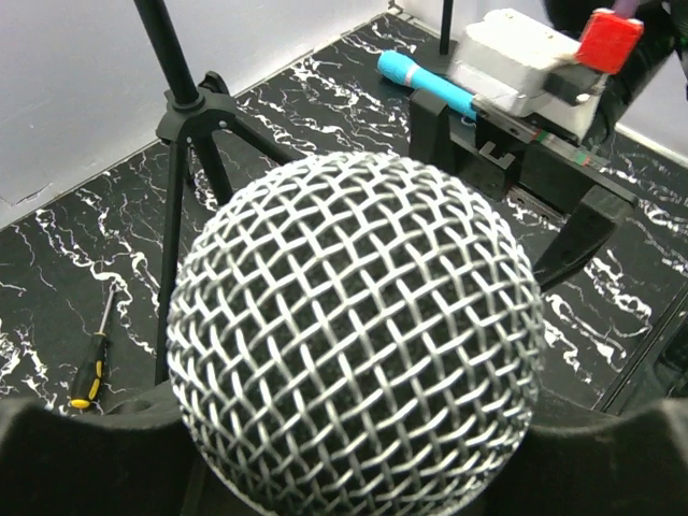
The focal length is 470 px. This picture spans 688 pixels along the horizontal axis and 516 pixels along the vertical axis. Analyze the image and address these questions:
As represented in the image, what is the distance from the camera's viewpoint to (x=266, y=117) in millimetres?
769

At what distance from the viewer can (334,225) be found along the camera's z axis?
61 millimetres

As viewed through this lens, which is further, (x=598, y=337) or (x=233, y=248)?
(x=598, y=337)

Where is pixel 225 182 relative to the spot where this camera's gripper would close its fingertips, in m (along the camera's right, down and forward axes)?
(-0.118, -0.092, 0.306)

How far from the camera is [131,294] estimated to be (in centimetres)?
59.2

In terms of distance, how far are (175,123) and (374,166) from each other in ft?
1.124

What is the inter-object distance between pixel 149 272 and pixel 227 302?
1.953ft

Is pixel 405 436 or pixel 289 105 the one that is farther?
pixel 289 105

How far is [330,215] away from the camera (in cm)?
6.2

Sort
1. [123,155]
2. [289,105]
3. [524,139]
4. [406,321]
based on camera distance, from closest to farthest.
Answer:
[406,321]
[524,139]
[123,155]
[289,105]

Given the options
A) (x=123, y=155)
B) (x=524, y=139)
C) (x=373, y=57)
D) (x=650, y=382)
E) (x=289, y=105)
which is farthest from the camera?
(x=373, y=57)

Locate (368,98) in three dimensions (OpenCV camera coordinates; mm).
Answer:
(42, -269, 784)

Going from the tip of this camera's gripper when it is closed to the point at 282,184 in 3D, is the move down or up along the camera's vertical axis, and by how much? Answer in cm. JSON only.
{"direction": "up", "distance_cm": 3.0}

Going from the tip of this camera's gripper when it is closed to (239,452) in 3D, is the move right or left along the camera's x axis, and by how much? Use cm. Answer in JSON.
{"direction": "left", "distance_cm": 1.8}

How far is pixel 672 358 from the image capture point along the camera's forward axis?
0.502m

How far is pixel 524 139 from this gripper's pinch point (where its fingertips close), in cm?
15.9

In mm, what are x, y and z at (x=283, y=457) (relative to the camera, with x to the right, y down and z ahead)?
(-8, 25, 59)

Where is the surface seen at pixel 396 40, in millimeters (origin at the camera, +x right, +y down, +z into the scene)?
(100, -413, 880)

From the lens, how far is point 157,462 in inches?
1.96

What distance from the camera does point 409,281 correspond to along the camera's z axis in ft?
0.189

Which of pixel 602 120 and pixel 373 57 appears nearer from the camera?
pixel 602 120

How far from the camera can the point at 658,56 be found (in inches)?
10.28

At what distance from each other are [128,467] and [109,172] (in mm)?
762

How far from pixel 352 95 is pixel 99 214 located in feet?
1.432

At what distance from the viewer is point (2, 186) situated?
65.6 centimetres

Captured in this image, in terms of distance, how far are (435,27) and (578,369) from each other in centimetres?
73.3

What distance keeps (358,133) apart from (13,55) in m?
0.457
